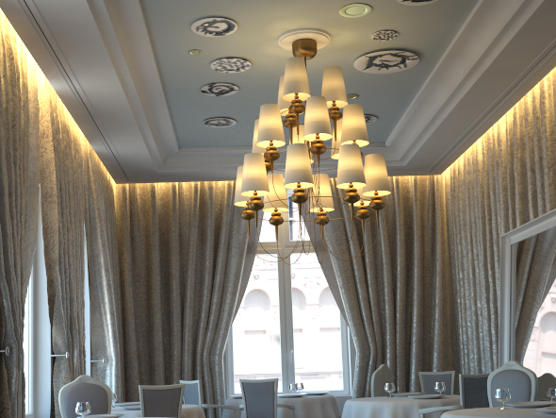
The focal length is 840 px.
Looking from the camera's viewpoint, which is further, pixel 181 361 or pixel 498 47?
pixel 181 361

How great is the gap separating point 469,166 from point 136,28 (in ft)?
19.2

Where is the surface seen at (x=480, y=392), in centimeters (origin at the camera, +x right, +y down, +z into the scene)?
(206, 186, 847)

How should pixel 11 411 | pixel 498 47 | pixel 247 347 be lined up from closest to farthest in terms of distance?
pixel 11 411 < pixel 498 47 < pixel 247 347

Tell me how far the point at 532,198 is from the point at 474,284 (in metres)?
2.63

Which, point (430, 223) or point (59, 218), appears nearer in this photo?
point (59, 218)

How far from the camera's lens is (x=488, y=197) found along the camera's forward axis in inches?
429

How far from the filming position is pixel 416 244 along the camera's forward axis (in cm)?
1265

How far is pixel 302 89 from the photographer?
24.9 feet

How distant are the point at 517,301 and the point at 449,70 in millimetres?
2571

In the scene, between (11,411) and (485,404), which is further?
(485,404)

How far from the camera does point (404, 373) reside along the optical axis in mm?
12265

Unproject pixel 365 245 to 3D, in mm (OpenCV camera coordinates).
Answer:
(1314, 559, 12639)

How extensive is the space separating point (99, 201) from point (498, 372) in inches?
219

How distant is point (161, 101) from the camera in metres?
9.54

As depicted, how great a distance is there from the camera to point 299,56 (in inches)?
314

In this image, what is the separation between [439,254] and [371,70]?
454 cm

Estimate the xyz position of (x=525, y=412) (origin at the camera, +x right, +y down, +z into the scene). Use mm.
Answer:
(1874, 1543, 6303)

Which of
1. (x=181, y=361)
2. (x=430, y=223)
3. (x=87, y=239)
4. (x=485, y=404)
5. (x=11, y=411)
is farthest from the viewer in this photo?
(x=430, y=223)

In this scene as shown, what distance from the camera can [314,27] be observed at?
781 cm

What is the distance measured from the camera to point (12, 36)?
291 inches

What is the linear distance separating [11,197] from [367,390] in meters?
6.99

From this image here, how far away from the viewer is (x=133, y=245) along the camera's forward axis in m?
12.7
